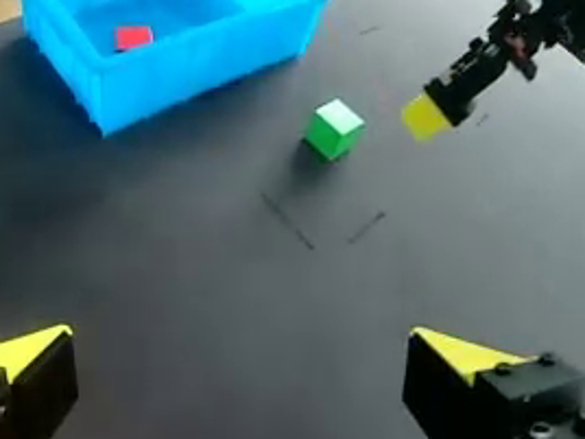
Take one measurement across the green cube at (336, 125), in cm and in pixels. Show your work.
Actual size ≈ 4.4 cm
Edge pixels: (312, 150), (352, 110)
Size in the image = √((352 − 312)² + (150 − 110)²) = 57 px
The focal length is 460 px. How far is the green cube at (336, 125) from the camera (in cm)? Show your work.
Depth = focal length × actual size ÷ size in the image = 460 × 4.4 ÷ 57 = 35.5 cm
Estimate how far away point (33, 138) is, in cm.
30.9
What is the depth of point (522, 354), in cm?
26.6
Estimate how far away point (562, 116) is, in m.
0.485
